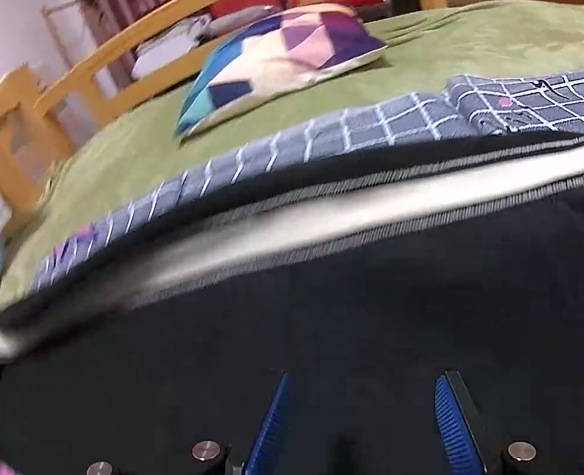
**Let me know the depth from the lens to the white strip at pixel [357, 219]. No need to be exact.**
24 cm

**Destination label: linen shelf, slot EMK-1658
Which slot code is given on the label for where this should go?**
The label gives the slot code EMK-1658.

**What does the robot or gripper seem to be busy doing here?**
Handling or spreading black fabric

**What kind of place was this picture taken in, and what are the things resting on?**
A bedroom, on a bed

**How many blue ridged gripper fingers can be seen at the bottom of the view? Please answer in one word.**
Two

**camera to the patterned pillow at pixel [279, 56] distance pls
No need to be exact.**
56 cm

